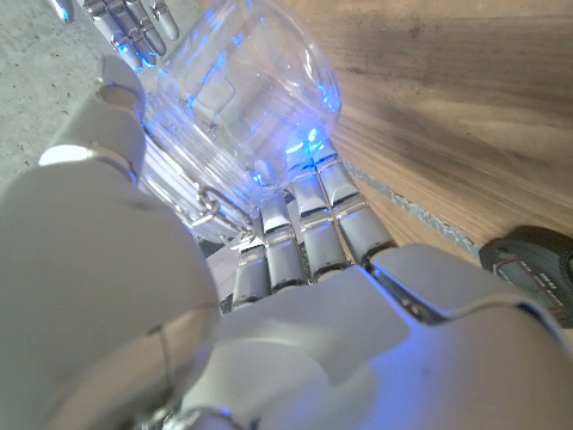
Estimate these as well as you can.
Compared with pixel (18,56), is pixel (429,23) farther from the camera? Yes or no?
No.
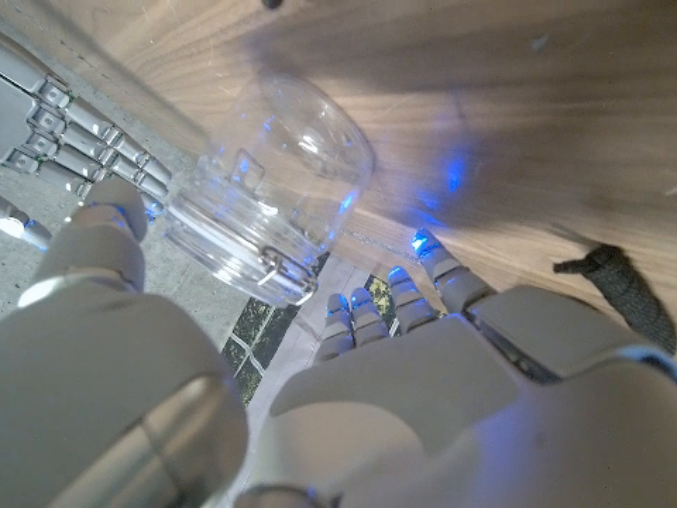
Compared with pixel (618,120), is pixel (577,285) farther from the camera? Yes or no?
Yes.
